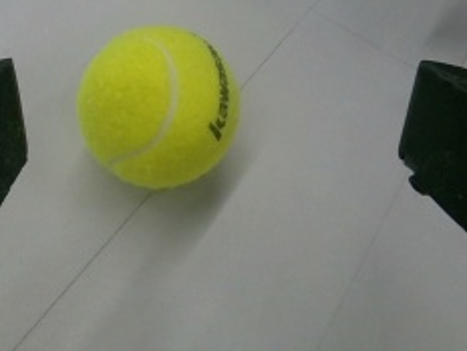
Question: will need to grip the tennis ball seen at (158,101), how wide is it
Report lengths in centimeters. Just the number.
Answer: 6.1

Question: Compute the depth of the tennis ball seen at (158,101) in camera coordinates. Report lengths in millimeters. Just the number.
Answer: 153

